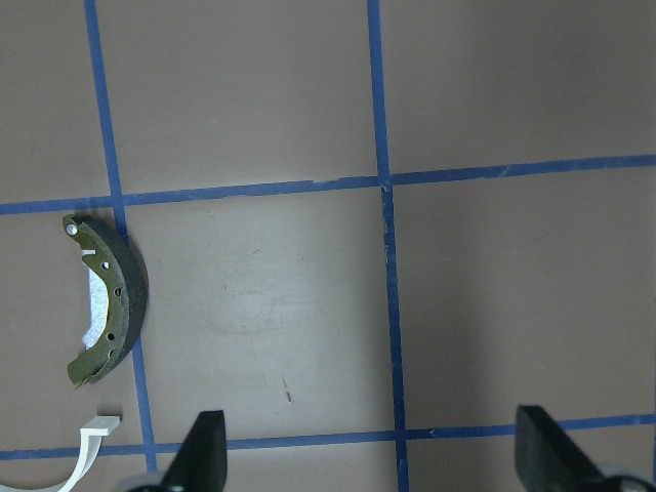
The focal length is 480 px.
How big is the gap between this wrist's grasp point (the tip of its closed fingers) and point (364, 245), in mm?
272

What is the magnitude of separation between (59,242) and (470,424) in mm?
416

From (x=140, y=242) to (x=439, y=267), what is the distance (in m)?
0.270

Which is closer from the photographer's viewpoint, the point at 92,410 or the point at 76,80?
the point at 76,80

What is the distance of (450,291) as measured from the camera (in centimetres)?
43.0

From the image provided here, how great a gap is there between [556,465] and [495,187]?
12.91 inches

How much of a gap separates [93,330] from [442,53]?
15.42 inches

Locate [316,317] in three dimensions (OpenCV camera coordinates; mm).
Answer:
(-13, 64, 436)

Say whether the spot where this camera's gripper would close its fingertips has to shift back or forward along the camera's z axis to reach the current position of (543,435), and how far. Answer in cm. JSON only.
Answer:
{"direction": "back", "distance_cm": 3.5}

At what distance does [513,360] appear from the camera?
43.7 centimetres

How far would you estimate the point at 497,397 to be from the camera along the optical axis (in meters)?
0.443

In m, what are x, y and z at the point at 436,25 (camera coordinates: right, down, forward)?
(0.088, -0.187, 0.398)

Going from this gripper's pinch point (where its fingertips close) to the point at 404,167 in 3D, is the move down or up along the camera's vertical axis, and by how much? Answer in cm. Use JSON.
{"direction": "up", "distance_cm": 12.8}

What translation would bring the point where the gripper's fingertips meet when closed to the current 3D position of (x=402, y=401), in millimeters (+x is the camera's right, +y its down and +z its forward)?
(55, 86, 285)

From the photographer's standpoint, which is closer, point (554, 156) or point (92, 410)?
point (554, 156)

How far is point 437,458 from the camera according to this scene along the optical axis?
45.2cm

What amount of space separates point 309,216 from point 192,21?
19.3cm

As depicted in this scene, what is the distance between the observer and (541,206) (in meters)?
0.417

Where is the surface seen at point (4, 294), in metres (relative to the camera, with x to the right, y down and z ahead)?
(-0.303, 0.043, 0.441)

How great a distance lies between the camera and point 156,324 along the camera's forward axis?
0.441 m

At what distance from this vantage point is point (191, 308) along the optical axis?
438 mm

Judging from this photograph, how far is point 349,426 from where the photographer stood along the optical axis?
45.0cm

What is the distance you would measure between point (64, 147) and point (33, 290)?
13.6 cm

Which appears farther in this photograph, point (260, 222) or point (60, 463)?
point (60, 463)

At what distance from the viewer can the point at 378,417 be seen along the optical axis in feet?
1.470
